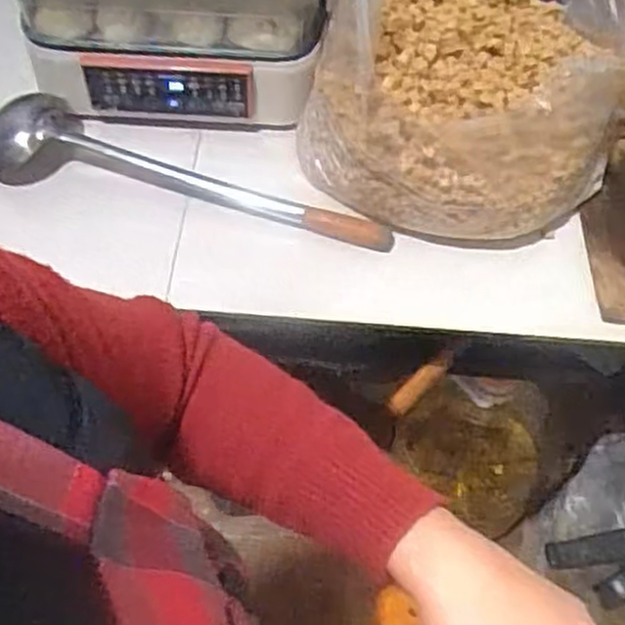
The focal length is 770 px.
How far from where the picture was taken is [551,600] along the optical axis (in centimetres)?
38.1

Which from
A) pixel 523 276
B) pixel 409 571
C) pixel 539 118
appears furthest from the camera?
pixel 523 276

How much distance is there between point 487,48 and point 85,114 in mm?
496

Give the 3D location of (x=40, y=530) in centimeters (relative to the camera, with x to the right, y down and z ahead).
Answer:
(-8.8, 7.0, 24.8)

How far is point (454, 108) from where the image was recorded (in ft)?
2.601

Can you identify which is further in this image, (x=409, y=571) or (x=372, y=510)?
(x=372, y=510)

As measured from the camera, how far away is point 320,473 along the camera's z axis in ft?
1.396

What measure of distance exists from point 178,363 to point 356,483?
12.0cm

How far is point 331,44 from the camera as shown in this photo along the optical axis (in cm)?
83.8

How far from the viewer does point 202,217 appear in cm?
92.1

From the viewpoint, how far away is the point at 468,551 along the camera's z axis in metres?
0.392

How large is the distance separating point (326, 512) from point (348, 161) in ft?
1.591

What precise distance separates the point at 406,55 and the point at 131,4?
31.7cm

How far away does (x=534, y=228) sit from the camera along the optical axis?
86.1 cm

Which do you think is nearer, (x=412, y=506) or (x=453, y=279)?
(x=412, y=506)

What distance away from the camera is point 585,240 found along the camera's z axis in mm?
913

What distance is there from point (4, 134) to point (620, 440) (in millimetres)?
950

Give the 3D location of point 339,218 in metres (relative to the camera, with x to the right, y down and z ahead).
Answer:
(0.032, -0.109, 0.884)

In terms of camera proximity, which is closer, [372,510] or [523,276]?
[372,510]

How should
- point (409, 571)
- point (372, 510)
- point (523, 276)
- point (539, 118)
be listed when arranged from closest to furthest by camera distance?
1. point (409, 571)
2. point (372, 510)
3. point (539, 118)
4. point (523, 276)

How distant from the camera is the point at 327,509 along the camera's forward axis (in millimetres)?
427

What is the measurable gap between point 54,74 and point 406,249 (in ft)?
1.578

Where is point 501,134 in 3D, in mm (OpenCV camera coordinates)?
(192, -181, 778)
